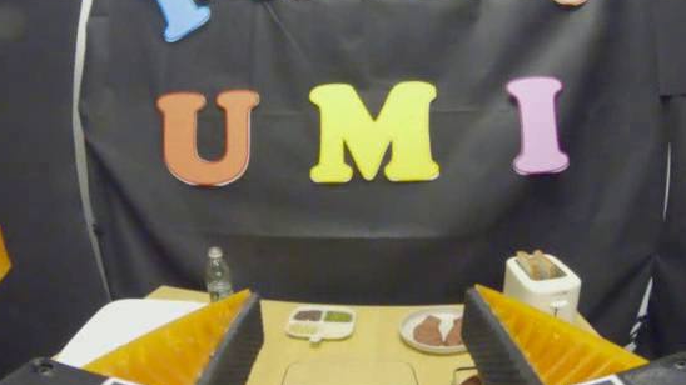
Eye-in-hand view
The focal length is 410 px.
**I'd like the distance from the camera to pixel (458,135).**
108.3 centimetres

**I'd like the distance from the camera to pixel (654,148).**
97.4 centimetres

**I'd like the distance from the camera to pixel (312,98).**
111.5 centimetres

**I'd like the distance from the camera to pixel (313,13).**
108.2 centimetres

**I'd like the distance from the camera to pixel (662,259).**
94.6 centimetres

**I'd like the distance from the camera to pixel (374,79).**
109.6 centimetres

